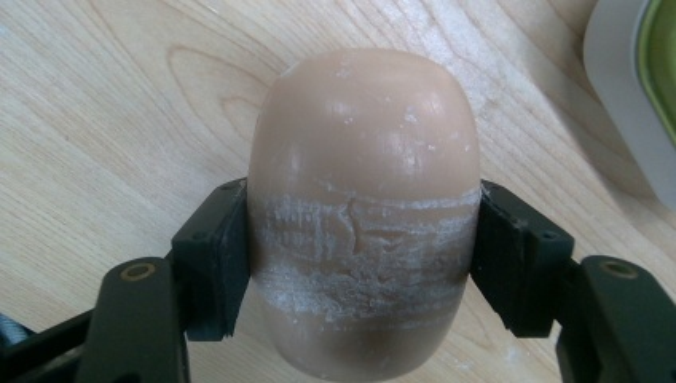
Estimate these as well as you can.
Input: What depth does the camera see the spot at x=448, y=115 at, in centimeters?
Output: 7.4 cm.
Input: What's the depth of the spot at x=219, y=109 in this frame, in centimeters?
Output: It's roughly 11.6 cm from the lens.
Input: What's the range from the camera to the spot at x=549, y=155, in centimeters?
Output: About 12.7 cm.
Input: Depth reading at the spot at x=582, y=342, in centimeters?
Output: Close to 6.5 cm.
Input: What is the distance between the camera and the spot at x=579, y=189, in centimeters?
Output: About 13.2 cm from the camera.
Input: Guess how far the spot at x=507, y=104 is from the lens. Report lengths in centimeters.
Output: I'd say 11.9 cm.
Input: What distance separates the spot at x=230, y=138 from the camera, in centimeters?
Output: Depth: 11.9 cm.
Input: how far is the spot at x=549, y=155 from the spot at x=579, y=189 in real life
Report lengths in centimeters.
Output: Looks like 2.0 cm.
